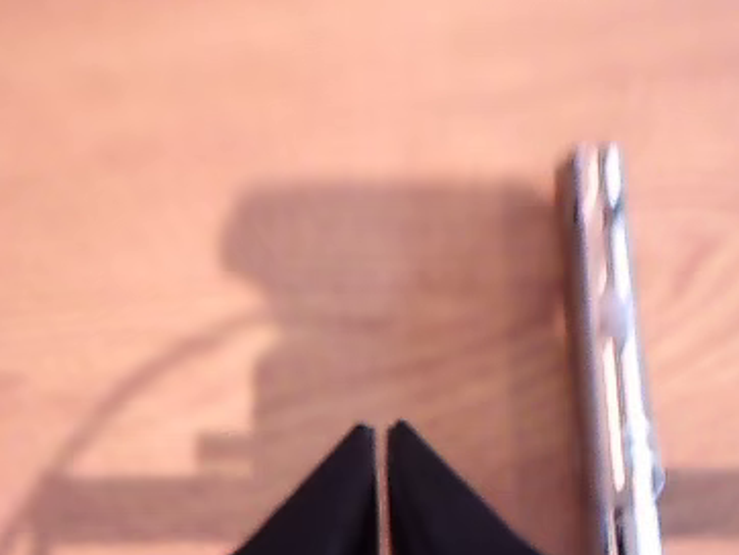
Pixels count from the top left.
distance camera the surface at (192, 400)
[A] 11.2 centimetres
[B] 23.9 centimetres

[B]

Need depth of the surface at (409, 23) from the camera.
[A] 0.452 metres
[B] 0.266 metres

[B]

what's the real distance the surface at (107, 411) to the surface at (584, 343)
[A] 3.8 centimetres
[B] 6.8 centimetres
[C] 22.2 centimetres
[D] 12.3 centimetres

[D]

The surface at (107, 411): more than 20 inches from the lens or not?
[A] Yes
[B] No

[B]

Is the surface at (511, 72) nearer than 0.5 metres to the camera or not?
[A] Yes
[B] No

[A]

